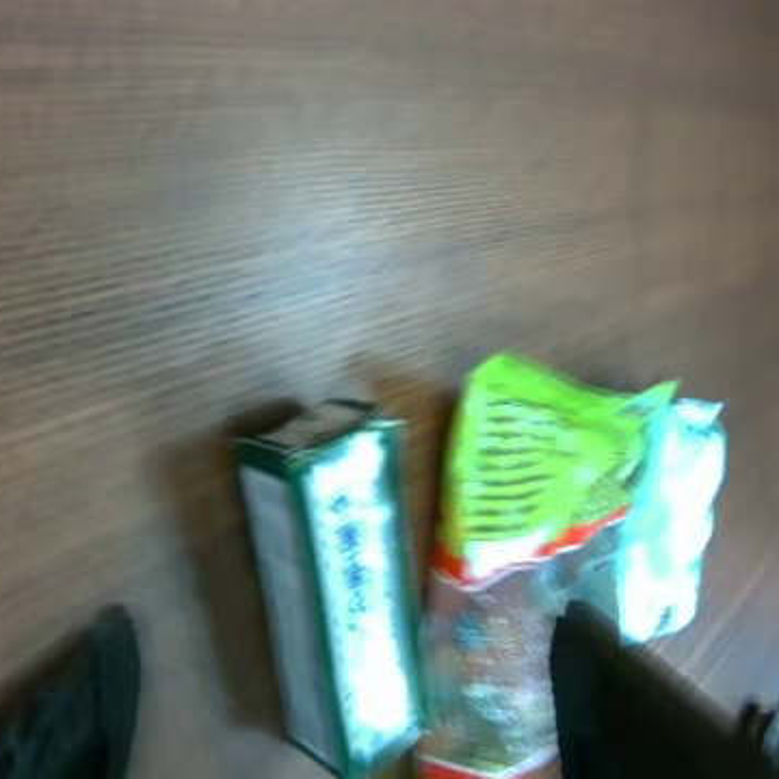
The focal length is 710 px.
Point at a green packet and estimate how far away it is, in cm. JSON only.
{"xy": [317, 466], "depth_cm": 16.0}
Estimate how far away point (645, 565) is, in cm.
30.7
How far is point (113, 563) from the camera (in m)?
0.158
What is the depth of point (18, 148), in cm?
13.6
